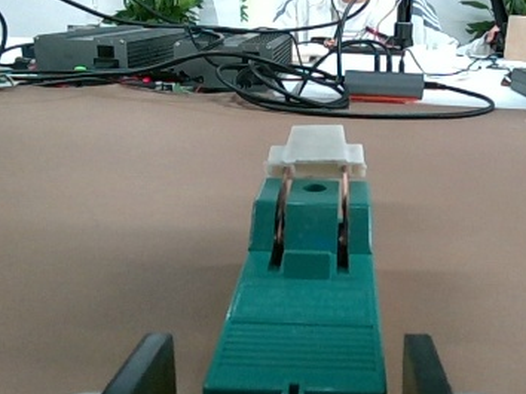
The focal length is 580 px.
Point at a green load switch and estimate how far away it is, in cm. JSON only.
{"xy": [297, 360], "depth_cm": 14.2}
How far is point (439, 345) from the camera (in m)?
0.20
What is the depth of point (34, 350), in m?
0.19
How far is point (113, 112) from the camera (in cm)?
54.5
